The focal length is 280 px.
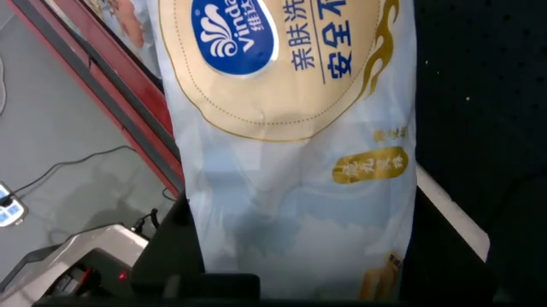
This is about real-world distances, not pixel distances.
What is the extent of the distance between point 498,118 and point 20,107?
5.516 feet

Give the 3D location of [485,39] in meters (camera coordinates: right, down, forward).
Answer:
(0.257, -0.137, 0.333)

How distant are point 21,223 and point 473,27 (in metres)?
1.56

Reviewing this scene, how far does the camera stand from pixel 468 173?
1.386ft

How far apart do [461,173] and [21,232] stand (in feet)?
4.96

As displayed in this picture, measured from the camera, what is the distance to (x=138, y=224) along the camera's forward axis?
3.718 feet

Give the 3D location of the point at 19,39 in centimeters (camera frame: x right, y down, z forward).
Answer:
(-116.6, -54.6, 134.7)

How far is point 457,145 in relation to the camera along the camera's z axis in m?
0.42

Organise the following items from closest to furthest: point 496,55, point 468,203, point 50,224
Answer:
point 496,55, point 468,203, point 50,224

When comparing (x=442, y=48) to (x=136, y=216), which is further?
(x=136, y=216)

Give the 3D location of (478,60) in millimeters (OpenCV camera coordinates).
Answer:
(261, -119, 350)

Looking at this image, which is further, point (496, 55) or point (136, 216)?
point (136, 216)

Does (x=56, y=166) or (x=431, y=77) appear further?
(x=56, y=166)

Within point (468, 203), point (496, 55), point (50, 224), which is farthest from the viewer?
point (50, 224)

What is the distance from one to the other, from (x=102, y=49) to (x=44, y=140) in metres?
1.14

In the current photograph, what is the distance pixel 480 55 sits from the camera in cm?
34.5

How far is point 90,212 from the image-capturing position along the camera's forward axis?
118.9 cm

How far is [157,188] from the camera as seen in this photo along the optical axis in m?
1.21

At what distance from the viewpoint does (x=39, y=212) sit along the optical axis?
3.893ft

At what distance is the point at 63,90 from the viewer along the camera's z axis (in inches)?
51.09

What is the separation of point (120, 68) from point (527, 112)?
516 mm

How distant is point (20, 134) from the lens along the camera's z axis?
4.098 feet

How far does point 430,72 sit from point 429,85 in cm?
2.2
